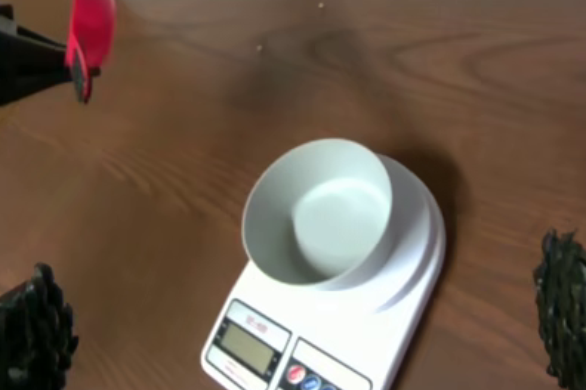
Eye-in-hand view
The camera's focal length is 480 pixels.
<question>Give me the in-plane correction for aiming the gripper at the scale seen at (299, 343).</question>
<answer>Approximately 0.8 cm right and 22.4 cm down.</answer>
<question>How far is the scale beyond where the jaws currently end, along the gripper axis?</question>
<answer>About 18.8 cm.</answer>
